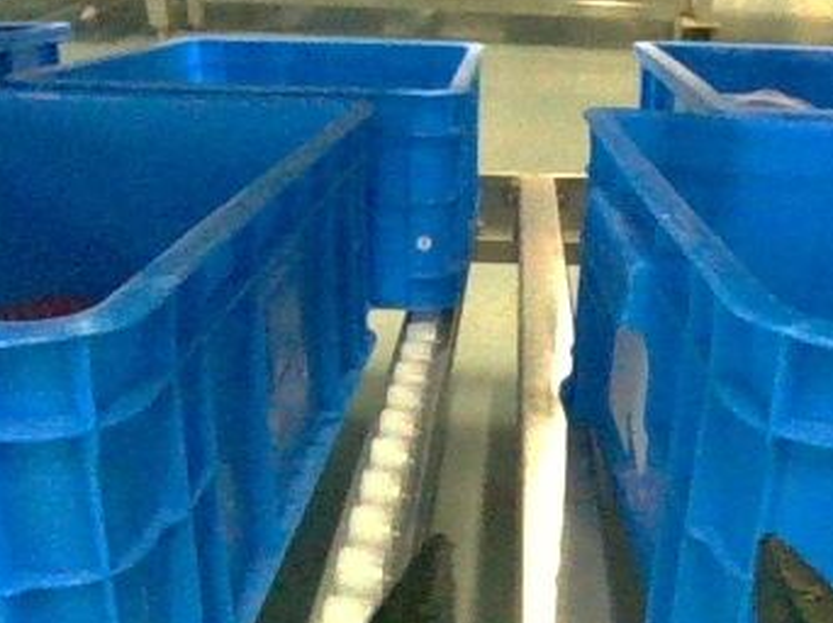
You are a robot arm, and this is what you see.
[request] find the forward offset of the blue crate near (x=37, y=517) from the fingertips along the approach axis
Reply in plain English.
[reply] Looking down the gripper's axis, the fingertips are behind the blue crate near (x=37, y=517) by 13.1 centimetres.
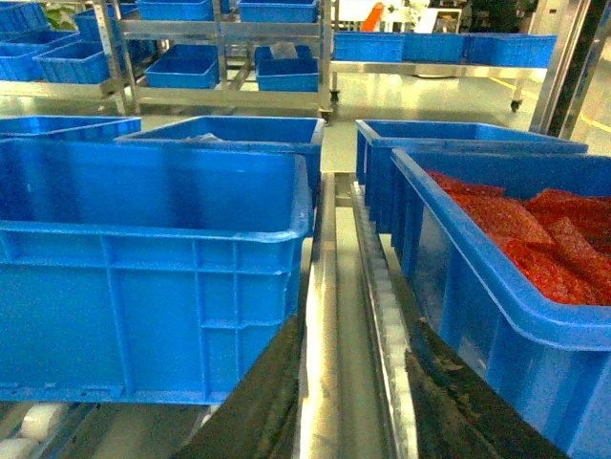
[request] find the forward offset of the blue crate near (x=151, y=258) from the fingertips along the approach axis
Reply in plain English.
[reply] Looking down the gripper's axis, the fingertips are behind the blue crate near (x=151, y=258) by 15.0 centimetres.
